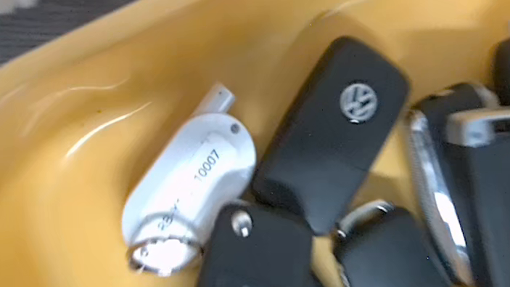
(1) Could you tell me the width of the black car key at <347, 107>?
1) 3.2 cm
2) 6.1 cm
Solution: 1) 3.2 cm
